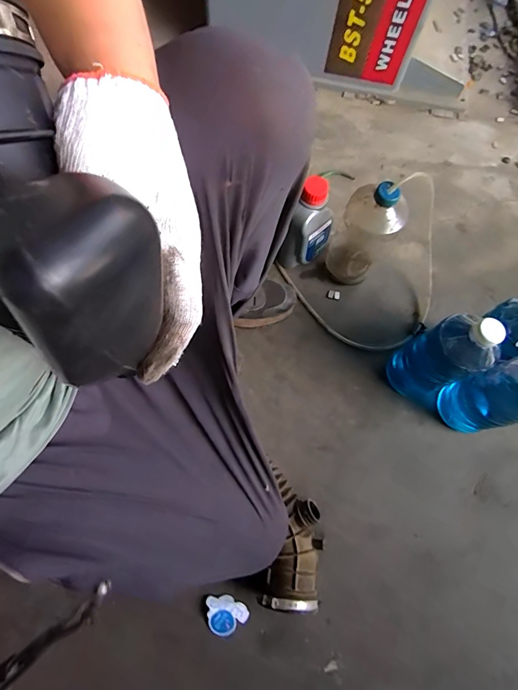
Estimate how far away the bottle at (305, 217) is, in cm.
73.9
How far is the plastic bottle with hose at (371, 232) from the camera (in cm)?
71.5
